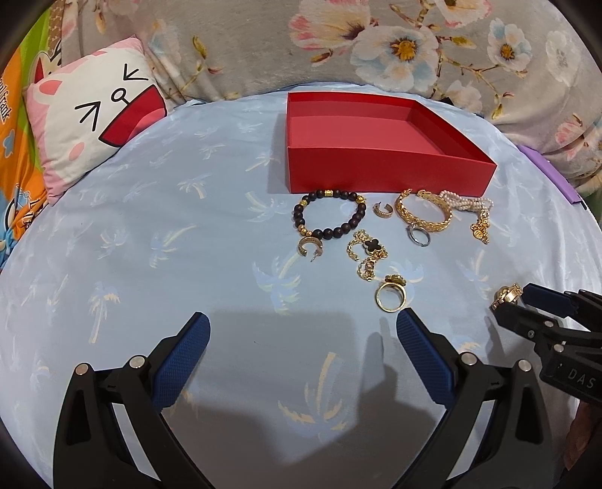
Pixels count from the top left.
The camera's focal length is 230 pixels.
Along the camera's viewing axis, the red box at 388,173 is 0.20 metres out.
Between the point at 289,418 and the point at 174,132, the one that lies farther from the camera is the point at 174,132.
From the lens, the point at 410,185 is about 0.21 metres away.
In camera coordinates, the point at 381,243 has a depth of 0.17 metres.
The depth of the point at 286,80 exceeds that of the point at 276,246 by 0.29 metres.
Going straight from the red box at 388,173 to the point at 410,185 covers 0.03 metres.
The depth of the point at 412,302 is 0.14 metres.
